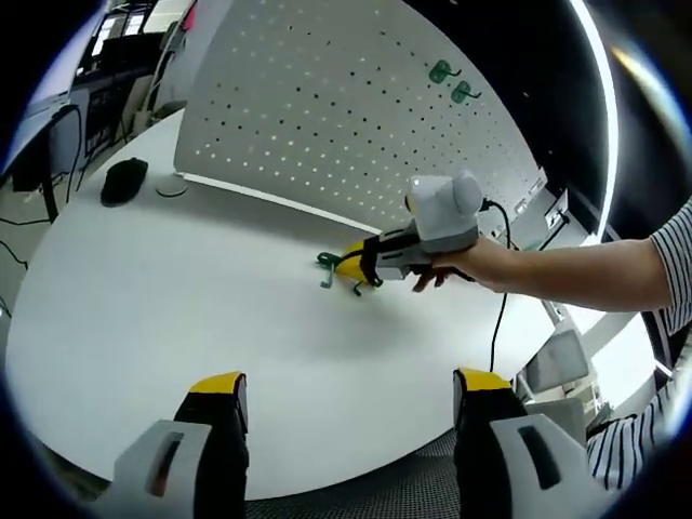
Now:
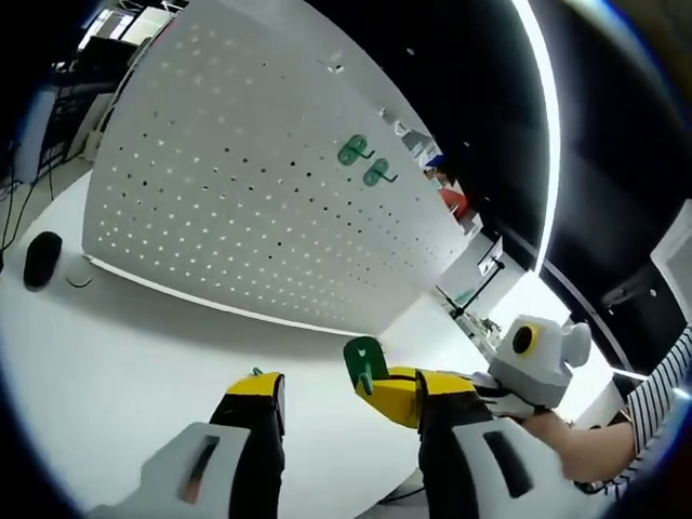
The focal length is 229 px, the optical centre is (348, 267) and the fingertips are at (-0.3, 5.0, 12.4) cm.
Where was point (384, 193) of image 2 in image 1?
[468, 110]
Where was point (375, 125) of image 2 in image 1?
[456, 54]
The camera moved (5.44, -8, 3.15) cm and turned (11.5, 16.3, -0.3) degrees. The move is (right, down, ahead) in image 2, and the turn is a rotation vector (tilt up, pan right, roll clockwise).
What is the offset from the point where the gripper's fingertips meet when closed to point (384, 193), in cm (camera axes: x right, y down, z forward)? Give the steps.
Match in image 1: (468, 110)
Lens distortion: too large to triangulate
Depth by eye ≈ 33.1 cm
Right of the camera ≈ 5.5 cm
Down from the camera ≈ -11.2 cm
From the fingertips = (right, down, depth) - fingertips = (5.5, -11.2, 33.1) - (-0.3, 5.0, 12.4) = (5.8, -16.2, 20.7) cm
Would the fingertips close on that exact spot? no
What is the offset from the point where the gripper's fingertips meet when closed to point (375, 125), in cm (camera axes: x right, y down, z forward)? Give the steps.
Match in image 1: (456, 54)
Lens distortion: too large to triangulate
Depth by eye ≈ 25.4 cm
Right of the camera ≈ 3.6 cm
Down from the camera ≈ -18.2 cm
From the fingertips = (right, down, depth) - fingertips = (3.6, -18.2, 25.4) - (-0.3, 5.0, 12.4) = (3.9, -23.2, 13.0) cm
Would the fingertips close on that exact spot? no
